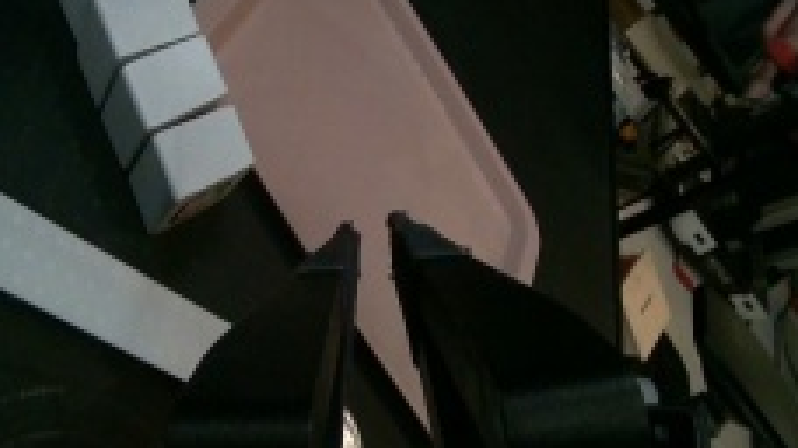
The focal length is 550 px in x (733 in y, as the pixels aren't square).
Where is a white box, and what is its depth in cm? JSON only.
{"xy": [187, 169], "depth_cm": 19.4}
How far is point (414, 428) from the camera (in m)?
0.27
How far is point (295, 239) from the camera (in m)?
0.25
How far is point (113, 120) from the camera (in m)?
0.21
